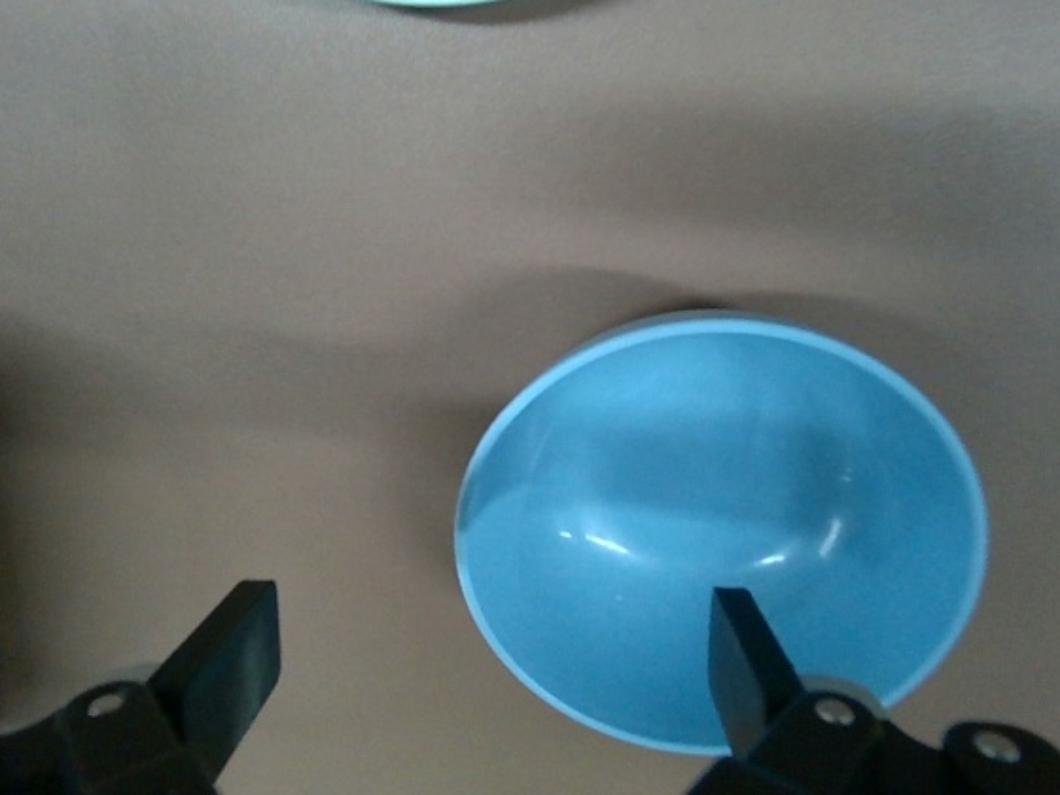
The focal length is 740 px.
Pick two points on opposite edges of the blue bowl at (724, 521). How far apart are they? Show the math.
Physical size ≈ 13.5 cm
Edge pixels: (465, 599), (970, 458)
Size in pixels = √((970 − 465)² + (599 − 458)²) = 524 px
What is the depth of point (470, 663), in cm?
28.6
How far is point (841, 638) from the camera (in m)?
0.218
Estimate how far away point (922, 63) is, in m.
0.193
